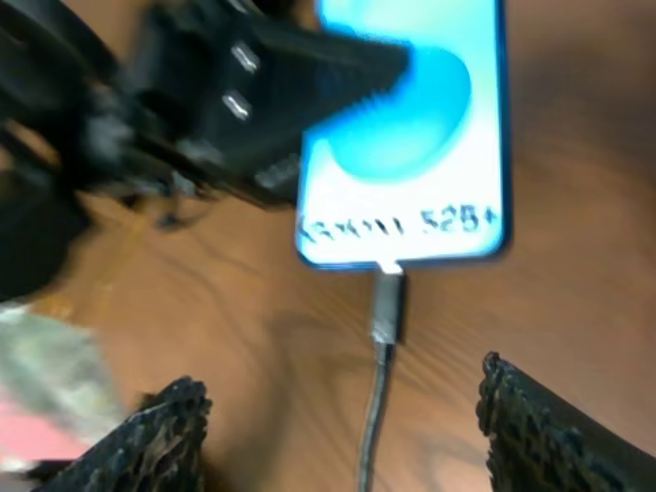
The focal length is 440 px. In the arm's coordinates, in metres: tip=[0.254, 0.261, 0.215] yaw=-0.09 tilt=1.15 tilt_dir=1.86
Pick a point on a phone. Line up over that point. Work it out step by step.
Phone: at (405, 200)
Spot straight below the gripper: (591, 487)
Offset right in the picture ≈ 0.010 m (measured parallel to the ground, though from here the point appears left of the landing spot)
Offset up in the picture ≈ 0.071 m
Picture right, in the arm's axes = (cos(yaw), sin(yaw)) = (cos(-0.09), sin(-0.09)) = (0.996, -0.090)
Picture up, in the arm's axes = (-sin(yaw), cos(yaw)) = (0.090, 0.996)
Move = offset right · picture right + offset up · picture up = 0.010 · (0.996, -0.090) + 0.071 · (0.090, 0.996) = (0.016, 0.070) m
Goal = tip + move = (0.254, 0.261) + (0.016, 0.070) = (0.270, 0.331) m
Distance to move = √(0.016² + 0.070²) = 0.072 m
Lined up already (within 0.02 m)? 0.072 ≥ 0.02, so no
